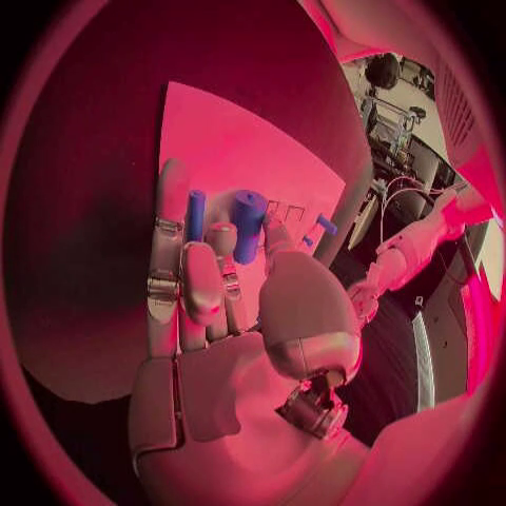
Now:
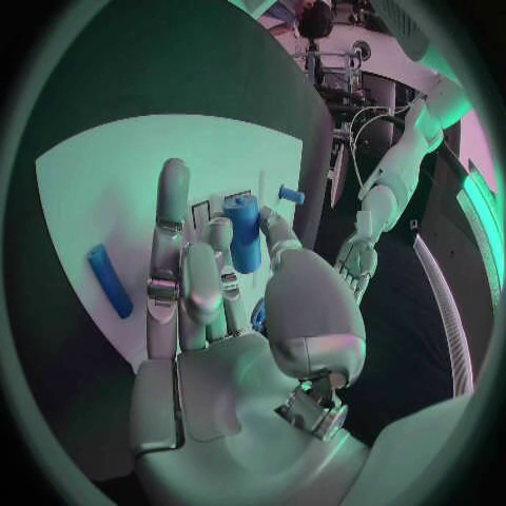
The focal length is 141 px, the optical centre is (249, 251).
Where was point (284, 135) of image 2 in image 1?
[333, 173]
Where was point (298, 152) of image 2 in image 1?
[339, 190]
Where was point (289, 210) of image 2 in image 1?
[318, 235]
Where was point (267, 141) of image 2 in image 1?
[321, 174]
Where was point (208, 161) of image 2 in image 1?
[283, 171]
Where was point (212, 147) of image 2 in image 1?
[289, 162]
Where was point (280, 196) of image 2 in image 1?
[318, 221]
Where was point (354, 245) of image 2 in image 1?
[361, 290]
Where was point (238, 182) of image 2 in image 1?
[295, 196]
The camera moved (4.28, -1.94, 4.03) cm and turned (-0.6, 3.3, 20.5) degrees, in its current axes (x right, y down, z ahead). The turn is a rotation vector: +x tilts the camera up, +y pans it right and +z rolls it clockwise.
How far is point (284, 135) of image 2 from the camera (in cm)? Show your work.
Same point in image 1: (333, 173)
Lens distortion: too large to triangulate
Depth: about 20.9 cm
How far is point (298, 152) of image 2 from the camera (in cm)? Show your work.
Same point in image 1: (339, 190)
Lens distortion: too large to triangulate
Depth: about 26.8 cm
